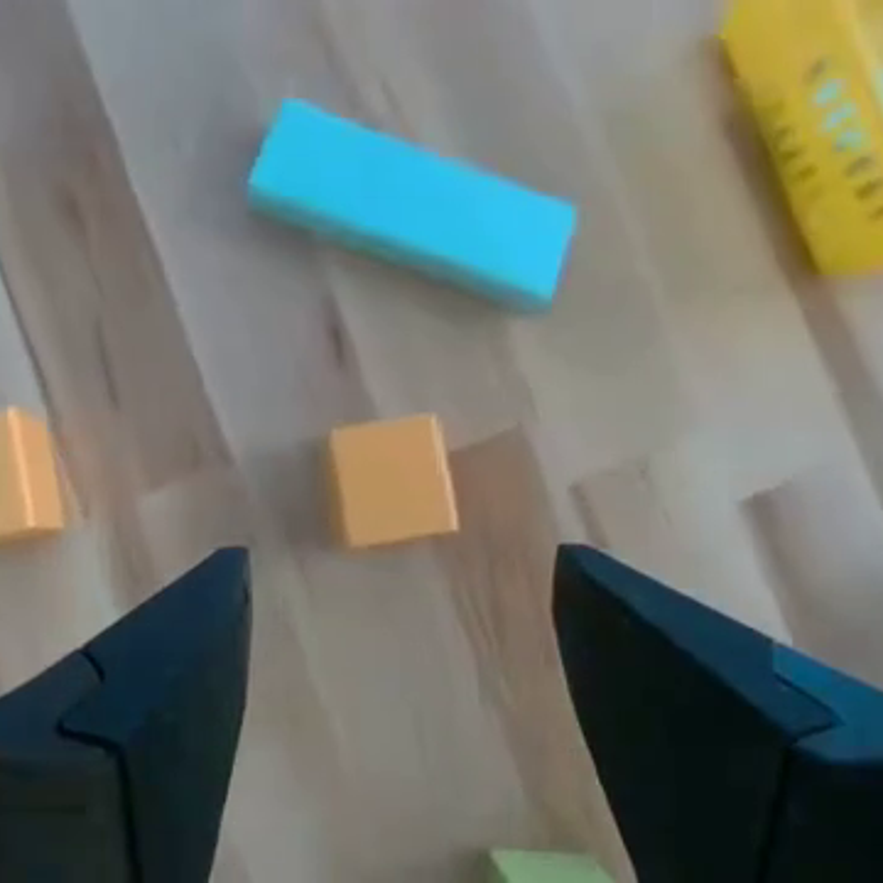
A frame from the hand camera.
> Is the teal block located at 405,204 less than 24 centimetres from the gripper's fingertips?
Yep.
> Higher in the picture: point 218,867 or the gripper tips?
The gripper tips.
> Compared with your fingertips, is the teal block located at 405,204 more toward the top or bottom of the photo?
Top.
